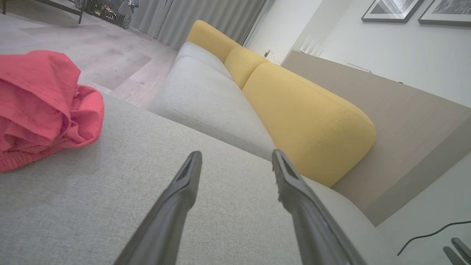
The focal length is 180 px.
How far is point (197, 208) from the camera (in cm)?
27.2
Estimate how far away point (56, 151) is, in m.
0.22
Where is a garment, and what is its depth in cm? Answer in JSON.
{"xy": [41, 106], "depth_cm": 17.6}
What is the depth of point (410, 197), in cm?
78.0
